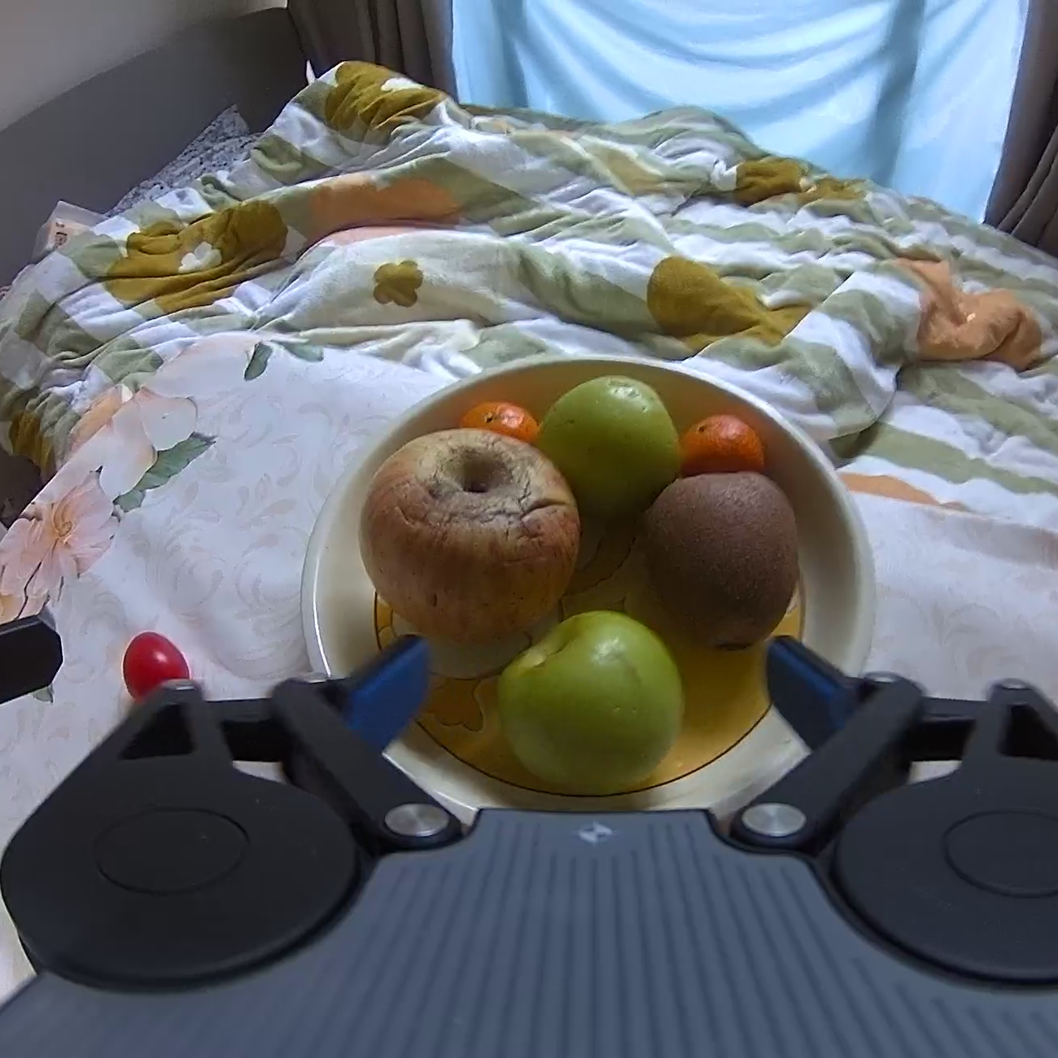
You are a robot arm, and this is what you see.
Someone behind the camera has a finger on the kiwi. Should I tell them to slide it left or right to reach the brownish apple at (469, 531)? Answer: left
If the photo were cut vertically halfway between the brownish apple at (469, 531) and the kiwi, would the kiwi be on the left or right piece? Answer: right
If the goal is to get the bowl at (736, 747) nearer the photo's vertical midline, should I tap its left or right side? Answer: right
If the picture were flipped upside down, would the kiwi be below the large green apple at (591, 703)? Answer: yes
